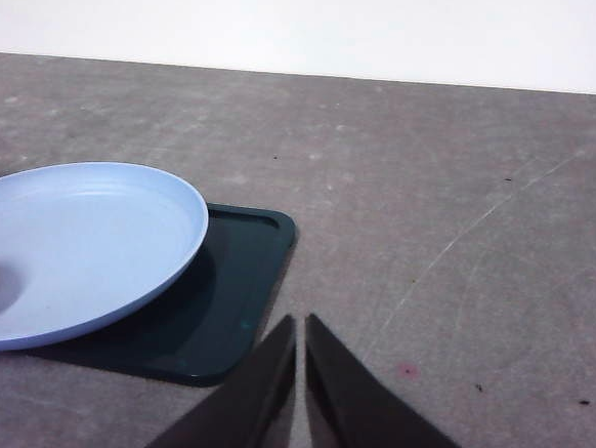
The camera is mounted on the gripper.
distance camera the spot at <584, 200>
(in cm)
The spot at <584, 200> lies at roughly 41.1 centimetres from the camera.
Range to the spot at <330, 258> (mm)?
The distance between the lens and the spot at <330, 258> is 335 millimetres.
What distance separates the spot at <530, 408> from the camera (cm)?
From the lens, the spot at <530, 408> is about 23.6 centimetres away.
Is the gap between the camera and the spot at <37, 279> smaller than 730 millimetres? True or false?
true
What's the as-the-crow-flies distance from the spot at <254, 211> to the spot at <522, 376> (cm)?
Measured point to point, the spot at <254, 211> and the spot at <522, 376> are 21.6 centimetres apart.
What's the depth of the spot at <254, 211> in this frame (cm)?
Looking through the camera, the spot at <254, 211> is about 36.9 centimetres away.
